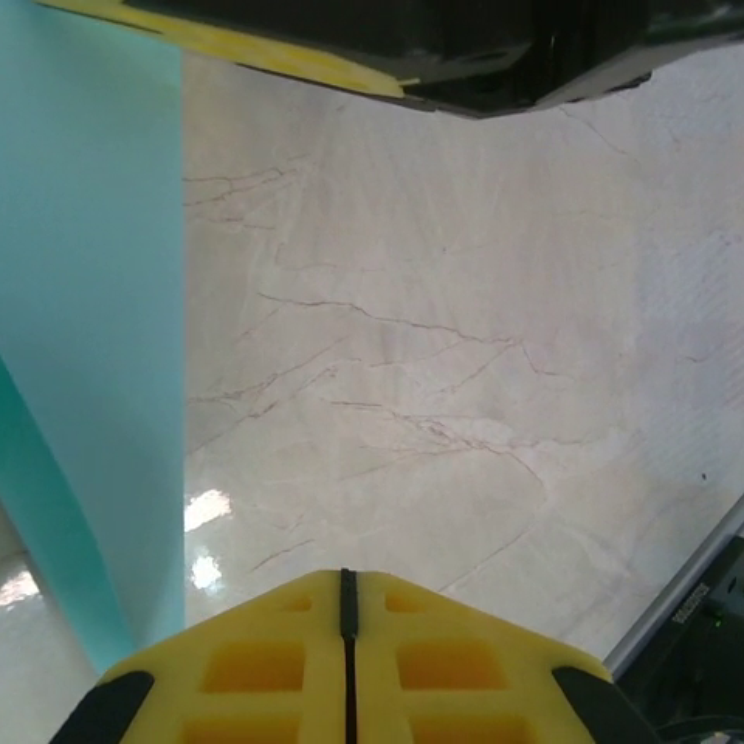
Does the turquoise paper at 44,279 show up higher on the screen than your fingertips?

Yes.

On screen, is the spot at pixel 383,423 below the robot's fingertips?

No.

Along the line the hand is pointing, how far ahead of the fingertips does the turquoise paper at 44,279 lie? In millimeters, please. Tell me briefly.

Roughly 31 mm.

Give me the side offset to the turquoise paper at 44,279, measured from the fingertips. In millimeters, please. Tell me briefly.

From here, 51 mm left.

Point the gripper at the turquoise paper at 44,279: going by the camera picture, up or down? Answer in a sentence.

Go up to aim at the turquoise paper at 44,279.

